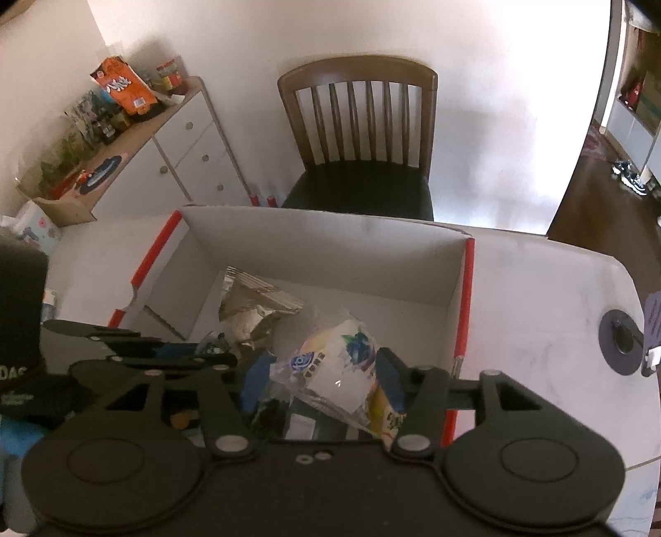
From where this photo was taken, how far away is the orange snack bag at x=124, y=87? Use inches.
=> roughly 23.4 in
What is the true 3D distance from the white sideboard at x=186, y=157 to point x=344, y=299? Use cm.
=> roughly 75.6 cm
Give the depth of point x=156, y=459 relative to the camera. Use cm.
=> roughly 4.4 cm
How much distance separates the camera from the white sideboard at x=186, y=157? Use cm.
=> roughly 79.6 cm
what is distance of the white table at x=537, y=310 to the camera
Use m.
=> roughly 0.258 m
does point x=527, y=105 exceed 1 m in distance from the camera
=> nope
